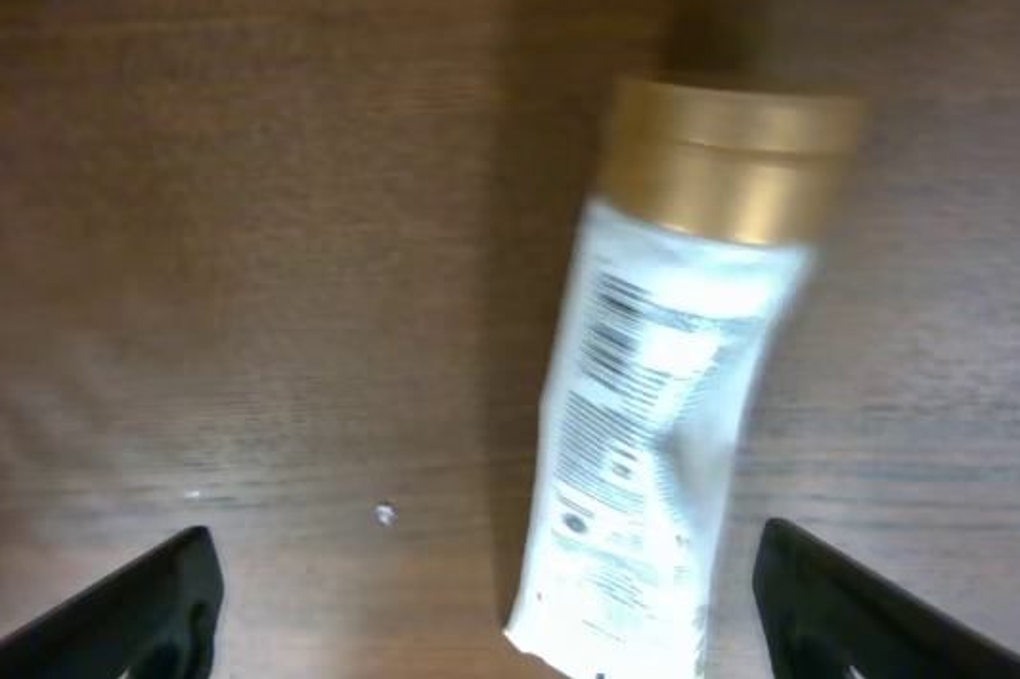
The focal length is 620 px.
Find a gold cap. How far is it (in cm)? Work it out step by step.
Location: (726, 157)
Edge pixels: (722, 239), (735, 91)
Size in the image = √((735 - 722)² + (239 - 91)²) = 149 px
True size ≈ 2.8 cm
Distance from the camera = focal length × true size / size in the image = 620 × 2.8 / 149 = 11.7 cm
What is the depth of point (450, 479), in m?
0.21
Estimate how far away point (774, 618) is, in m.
0.09
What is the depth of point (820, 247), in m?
0.16
